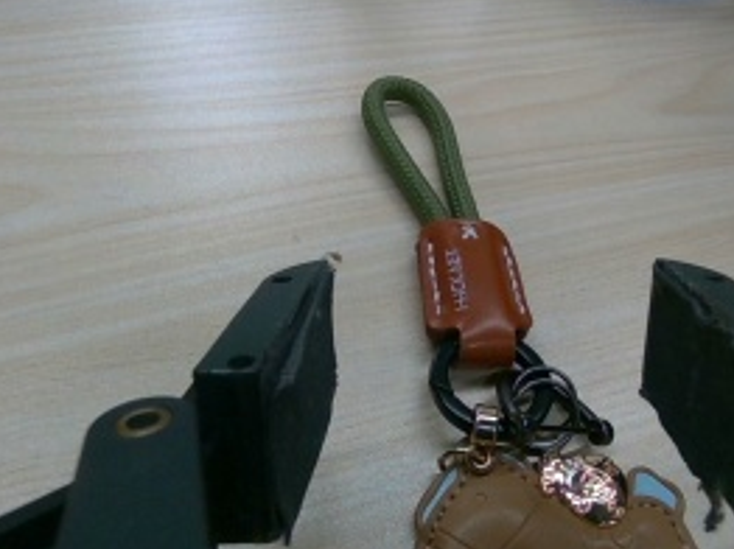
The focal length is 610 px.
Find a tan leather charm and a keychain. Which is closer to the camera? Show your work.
Tan leather charm: at (474, 295), depth ≈ 13.9 cm
Keychain: at (539, 522), depth ≈ 11.3 cm
Compare the depths: 11.3 < 13.9
Closer: keychain
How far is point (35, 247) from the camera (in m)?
0.15
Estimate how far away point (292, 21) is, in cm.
22.5
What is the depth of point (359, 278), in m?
0.15
